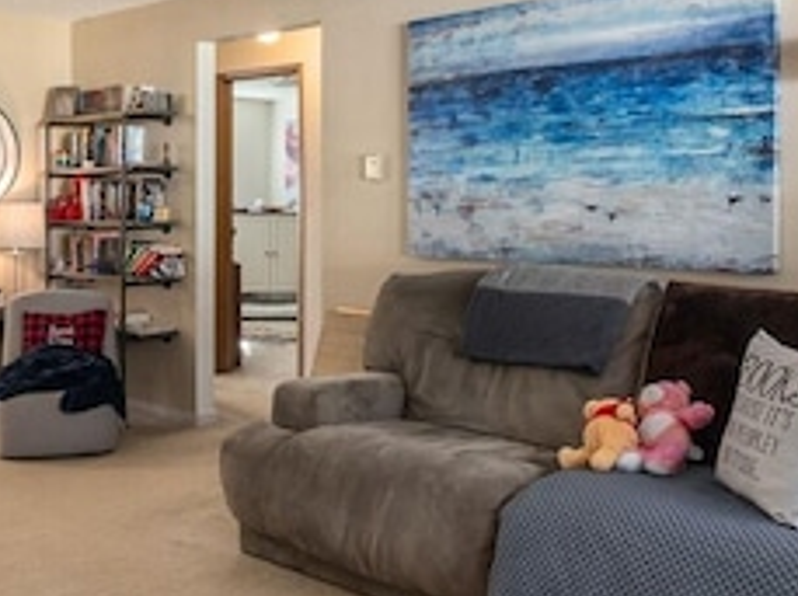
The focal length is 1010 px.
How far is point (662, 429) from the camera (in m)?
2.73
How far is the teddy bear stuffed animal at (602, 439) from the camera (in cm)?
277.9
